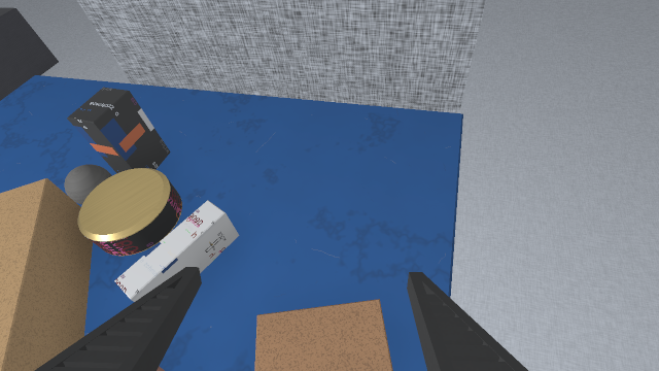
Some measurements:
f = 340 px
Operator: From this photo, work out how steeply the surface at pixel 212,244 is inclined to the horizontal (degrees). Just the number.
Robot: 90
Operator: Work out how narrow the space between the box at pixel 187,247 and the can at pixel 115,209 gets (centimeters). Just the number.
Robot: 3.2
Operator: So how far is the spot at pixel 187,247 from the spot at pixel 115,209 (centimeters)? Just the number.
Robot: 9.4
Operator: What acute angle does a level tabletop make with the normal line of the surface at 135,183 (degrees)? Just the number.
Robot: 90
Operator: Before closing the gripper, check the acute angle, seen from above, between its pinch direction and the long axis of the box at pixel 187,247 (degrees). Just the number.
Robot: 53
